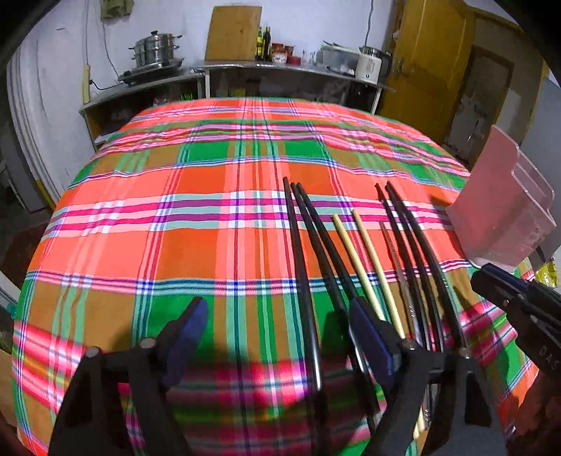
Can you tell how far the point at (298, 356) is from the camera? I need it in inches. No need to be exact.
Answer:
Somewhere near 4 inches.
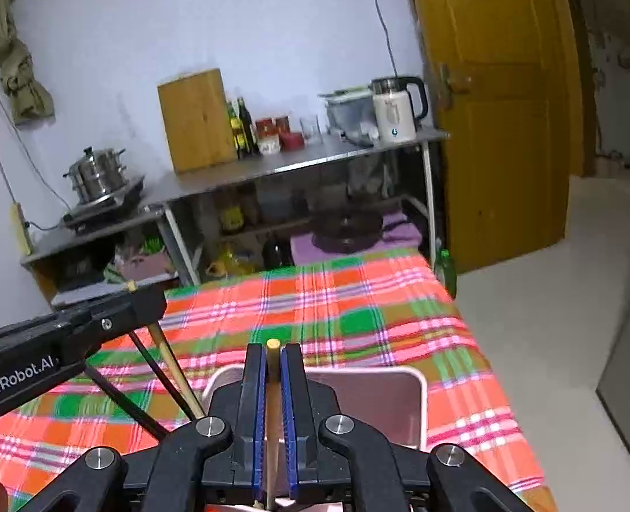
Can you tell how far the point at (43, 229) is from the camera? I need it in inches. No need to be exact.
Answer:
Somewhere near 52 inches.
